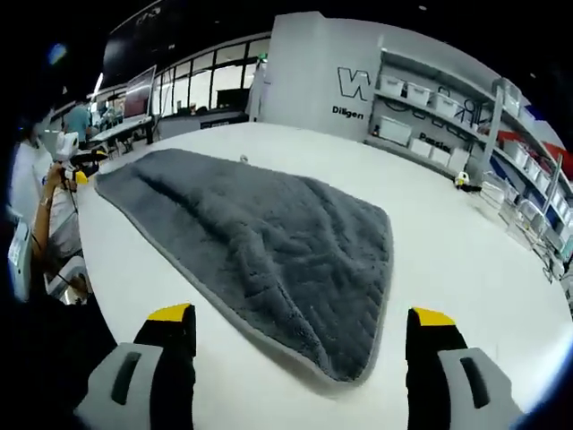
### which is deeper the point at (363,81) or the point at (393,203)
point at (363,81)

### which is deeper the point at (370,116) or the point at (170,91)
point at (170,91)

### which is deeper the point at (367,67) or the point at (264,73)
point at (264,73)

### Quick check: how far is the point at (367,67) from the point at (170,91), in metres?
5.45

### The point at (334,86) closer than 1 metre to the lens? Reply YES or NO.
NO

### Report the point-to-point distance between the point at (363,81) and the point at (393,203). Answer in metres.
2.55

